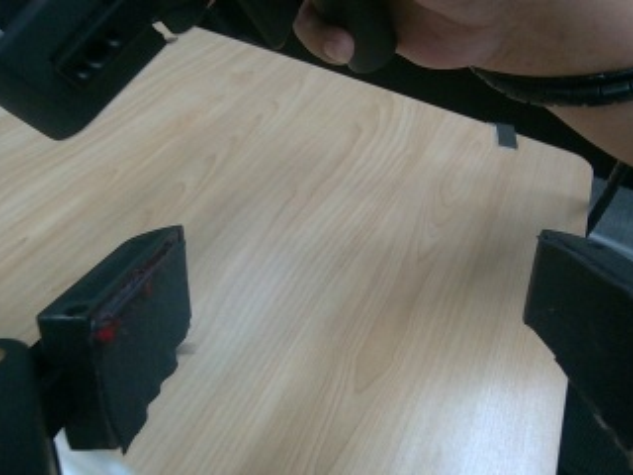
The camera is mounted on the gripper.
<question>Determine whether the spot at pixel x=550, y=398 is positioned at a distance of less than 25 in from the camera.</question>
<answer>Yes</answer>
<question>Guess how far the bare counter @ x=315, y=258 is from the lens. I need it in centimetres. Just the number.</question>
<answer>35</answer>
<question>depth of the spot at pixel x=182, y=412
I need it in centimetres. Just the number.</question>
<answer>26</answer>
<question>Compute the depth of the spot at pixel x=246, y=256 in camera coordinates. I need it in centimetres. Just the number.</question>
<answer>35</answer>
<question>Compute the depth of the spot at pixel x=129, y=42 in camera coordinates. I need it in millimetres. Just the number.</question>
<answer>100</answer>
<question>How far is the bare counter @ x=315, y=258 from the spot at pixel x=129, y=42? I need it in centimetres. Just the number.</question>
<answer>26</answer>
